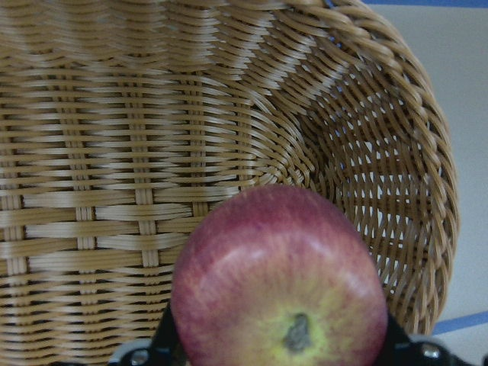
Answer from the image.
Find: distance between gripper tips and the red apple near [277, 282]. [cm]
6.4

